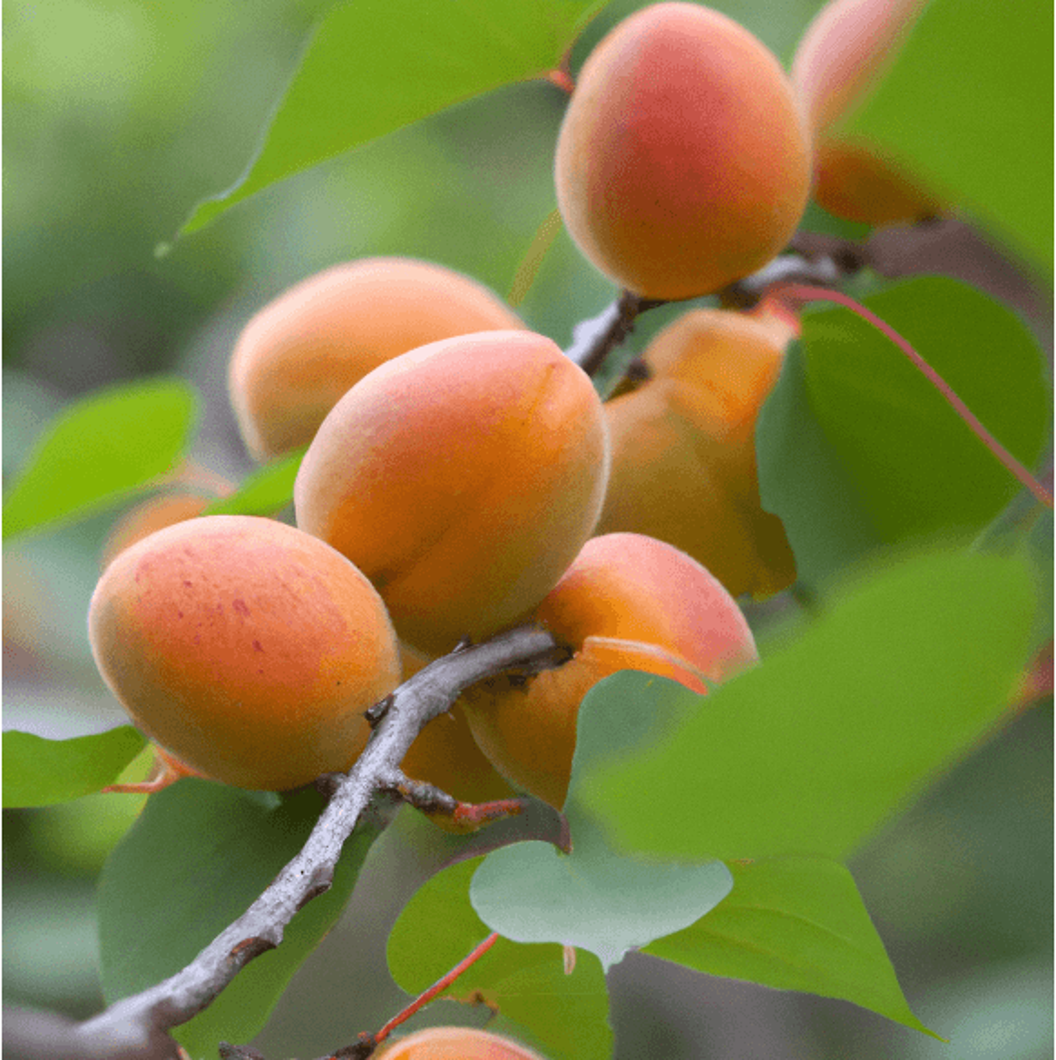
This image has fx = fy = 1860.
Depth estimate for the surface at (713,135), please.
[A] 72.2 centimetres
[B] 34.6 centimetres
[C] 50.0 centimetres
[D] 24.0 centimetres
[B] 34.6 centimetres
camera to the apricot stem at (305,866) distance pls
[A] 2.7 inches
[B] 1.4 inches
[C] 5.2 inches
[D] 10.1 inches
[D] 10.1 inches
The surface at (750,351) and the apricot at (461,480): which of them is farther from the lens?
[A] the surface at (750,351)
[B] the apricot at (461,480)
[A] the surface at (750,351)
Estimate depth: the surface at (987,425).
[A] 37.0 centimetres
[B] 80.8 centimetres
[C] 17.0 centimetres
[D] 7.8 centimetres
[A] 37.0 centimetres
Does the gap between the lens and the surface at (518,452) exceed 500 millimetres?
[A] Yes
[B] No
[B] No
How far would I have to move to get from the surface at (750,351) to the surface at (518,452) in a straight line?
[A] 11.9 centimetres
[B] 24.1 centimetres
[A] 11.9 centimetres
